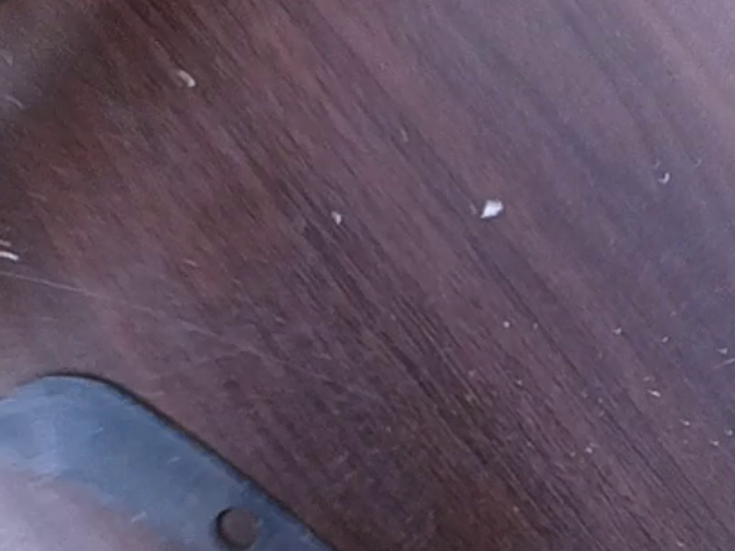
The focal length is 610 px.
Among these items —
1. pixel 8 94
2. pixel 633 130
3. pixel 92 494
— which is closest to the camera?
pixel 92 494

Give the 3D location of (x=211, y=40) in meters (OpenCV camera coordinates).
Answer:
(-0.042, -0.062, 0.150)

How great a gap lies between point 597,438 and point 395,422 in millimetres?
49

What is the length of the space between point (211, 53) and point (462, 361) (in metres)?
0.100

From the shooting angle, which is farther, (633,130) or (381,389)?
(633,130)

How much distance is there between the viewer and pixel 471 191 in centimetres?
14.8

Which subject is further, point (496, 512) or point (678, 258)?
point (678, 258)

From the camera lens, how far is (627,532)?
0.425ft

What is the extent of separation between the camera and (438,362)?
0.135 m

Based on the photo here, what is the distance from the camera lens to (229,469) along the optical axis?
0.123 m

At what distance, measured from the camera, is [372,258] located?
14.0 centimetres

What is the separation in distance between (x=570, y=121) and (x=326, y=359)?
9.2 centimetres

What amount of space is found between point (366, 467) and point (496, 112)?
9.5 cm

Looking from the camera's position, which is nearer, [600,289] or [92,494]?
[92,494]

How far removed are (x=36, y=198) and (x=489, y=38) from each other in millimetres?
126

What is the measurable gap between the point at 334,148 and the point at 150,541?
3.88 inches

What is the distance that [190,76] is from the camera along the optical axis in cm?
14.7

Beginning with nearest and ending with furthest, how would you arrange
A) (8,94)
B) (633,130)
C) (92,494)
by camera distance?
1. (92,494)
2. (8,94)
3. (633,130)

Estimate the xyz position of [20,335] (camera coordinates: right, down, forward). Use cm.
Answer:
(-7.9, 1.2, 12.5)

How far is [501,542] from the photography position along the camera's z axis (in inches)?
4.95

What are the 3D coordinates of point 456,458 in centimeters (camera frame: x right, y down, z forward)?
(1.9, 4.0, 13.0)

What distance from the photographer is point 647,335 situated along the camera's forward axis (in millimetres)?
144

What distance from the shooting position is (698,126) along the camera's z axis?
6.53 inches
